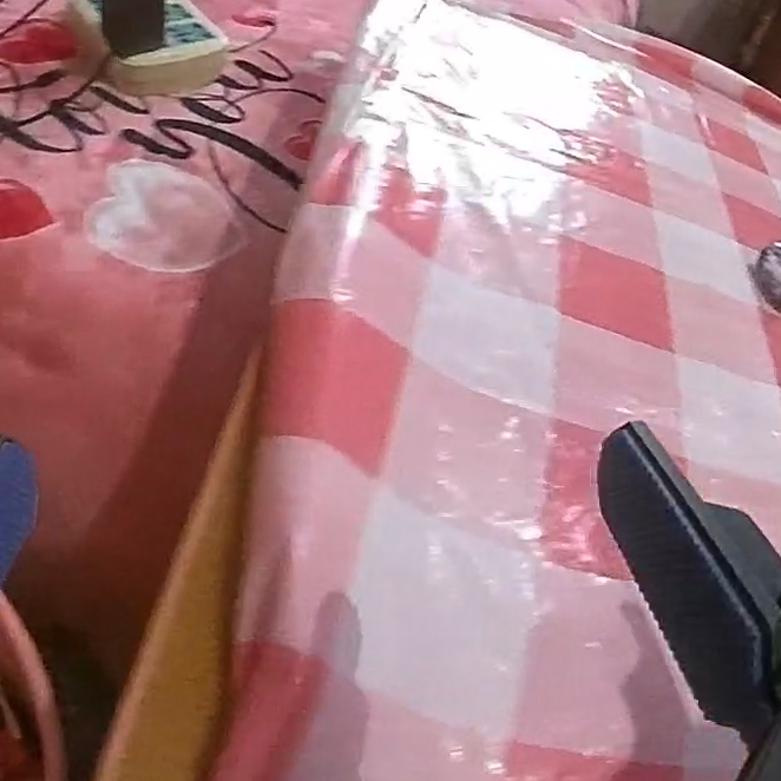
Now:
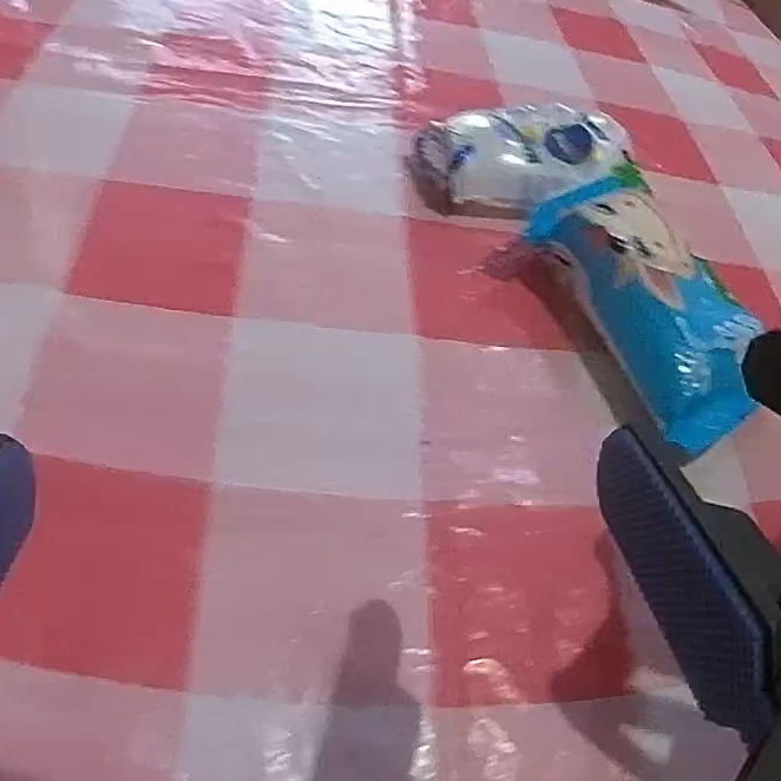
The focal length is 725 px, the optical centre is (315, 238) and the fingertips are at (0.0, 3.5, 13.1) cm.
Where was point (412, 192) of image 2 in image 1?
[757, 291]
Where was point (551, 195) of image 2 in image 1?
out of view
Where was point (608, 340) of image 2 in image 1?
out of view
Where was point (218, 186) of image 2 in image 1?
[640, 259]
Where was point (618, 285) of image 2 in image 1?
out of view
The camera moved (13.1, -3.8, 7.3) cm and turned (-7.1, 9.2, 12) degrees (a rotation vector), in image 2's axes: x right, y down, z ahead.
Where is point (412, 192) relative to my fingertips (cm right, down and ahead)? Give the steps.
Same point in image 1: (757, 291)
Lens distortion: too large to triangulate
Depth by eye ≈ 27.4 cm
Right of the camera = (x − centre x) × depth ÷ focal length = (412 − 315) × 27.4 ÷ 725 = 3.7 cm
Down from the camera = (y − centre y) × depth ÷ focal length = (192 − 238) × 27.4 ÷ 725 = -1.7 cm
From the fingertips = (right, down, depth) − fingertips = (3.7, -1.7, 27.4) − (0.0, 3.5, 13.1) = (3.7, -5.2, 14.3) cm
Would the fingertips close on that exact spot? no
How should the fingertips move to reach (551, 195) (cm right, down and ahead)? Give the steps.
Same point in image 1: out of view, so can't triangulate
Depth by eye ≈ 26.6 cm
Right of the camera ≈ 9.0 cm
Down from the camera ≈ -1.6 cm
From the fingertips = (right, down, depth) − fingertips = (9.0, -1.6, 26.6) − (0.0, 3.5, 13.1) = (9.0, -5.1, 13.5) cm
Would the fingertips close on that exact spot? no
